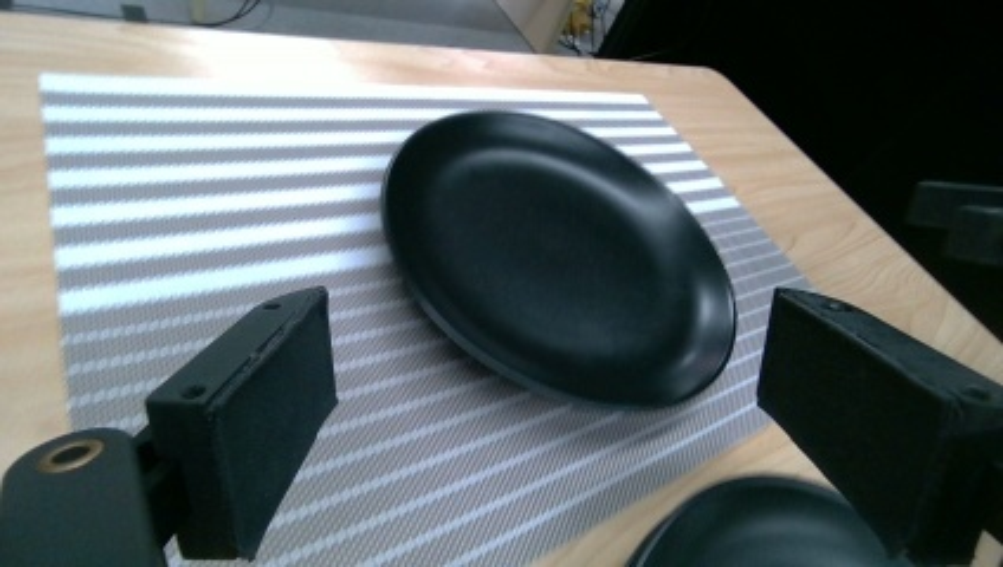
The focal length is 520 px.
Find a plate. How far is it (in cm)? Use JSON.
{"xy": [554, 256], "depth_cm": 30.0}
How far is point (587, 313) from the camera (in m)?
0.28
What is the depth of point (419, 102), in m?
0.36
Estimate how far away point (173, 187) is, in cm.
24.3
